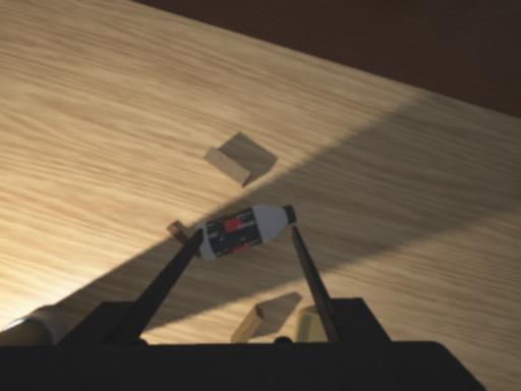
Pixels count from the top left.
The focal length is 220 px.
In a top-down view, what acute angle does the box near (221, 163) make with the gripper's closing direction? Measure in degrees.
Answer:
36
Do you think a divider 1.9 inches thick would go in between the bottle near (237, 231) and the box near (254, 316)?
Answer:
Yes
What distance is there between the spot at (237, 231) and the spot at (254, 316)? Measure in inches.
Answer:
5.1
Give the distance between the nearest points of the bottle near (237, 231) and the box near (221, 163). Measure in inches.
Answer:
1.4
